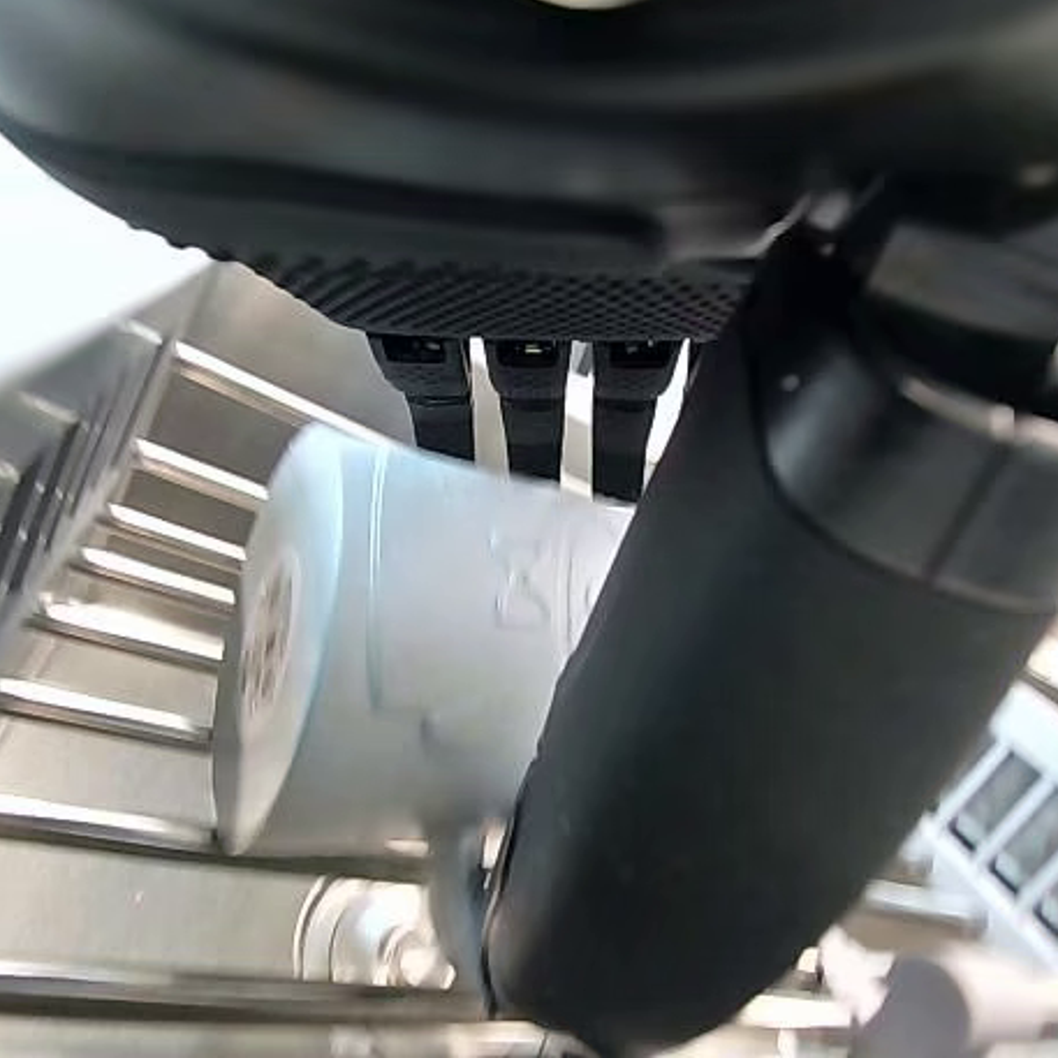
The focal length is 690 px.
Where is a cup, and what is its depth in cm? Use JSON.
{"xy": [378, 640], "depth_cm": 9.0}
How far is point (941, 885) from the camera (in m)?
0.279
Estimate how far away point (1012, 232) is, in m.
0.044
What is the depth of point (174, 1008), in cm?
12.5
